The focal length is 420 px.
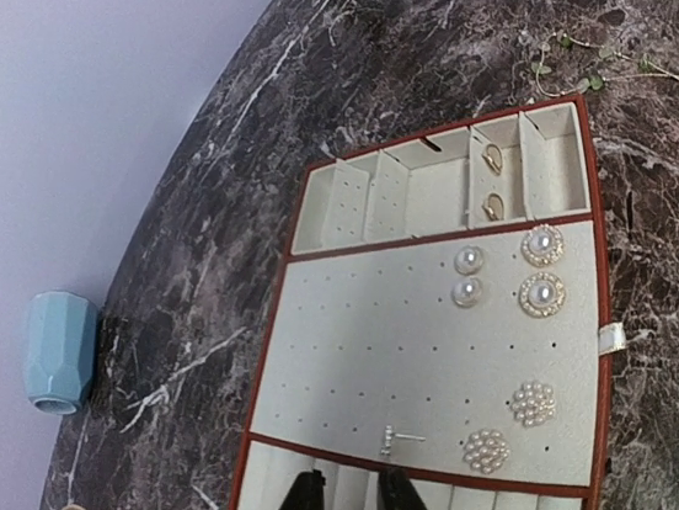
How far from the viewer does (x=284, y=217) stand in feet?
0.909

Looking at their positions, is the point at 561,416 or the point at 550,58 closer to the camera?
the point at 561,416

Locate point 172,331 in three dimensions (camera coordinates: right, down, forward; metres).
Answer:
(-0.130, 0.060, 0.308)

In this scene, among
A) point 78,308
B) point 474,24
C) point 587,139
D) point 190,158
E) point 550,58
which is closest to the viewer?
point 587,139

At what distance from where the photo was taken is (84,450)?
33.8 cm

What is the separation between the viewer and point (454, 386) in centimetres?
13.6

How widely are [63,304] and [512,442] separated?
1.365 feet

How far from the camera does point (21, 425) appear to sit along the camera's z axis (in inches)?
15.19

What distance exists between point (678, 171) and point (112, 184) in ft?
1.729

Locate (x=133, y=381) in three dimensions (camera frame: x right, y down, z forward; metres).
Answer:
(-0.176, 0.107, 0.320)

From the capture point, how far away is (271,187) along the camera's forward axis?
0.995ft

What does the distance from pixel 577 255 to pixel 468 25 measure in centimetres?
19.8

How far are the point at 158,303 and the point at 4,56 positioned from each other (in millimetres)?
346

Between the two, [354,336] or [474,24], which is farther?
[474,24]

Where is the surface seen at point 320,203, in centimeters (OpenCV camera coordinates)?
(-1.0, -2.8, 22.8)

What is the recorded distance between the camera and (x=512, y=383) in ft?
0.405

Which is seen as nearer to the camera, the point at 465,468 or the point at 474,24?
the point at 465,468

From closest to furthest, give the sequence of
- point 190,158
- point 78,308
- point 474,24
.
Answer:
point 474,24, point 78,308, point 190,158

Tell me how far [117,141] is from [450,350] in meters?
0.470

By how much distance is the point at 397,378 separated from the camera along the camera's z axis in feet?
0.495

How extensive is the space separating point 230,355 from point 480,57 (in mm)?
240

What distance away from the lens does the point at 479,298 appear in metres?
0.144

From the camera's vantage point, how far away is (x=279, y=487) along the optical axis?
6.37 inches
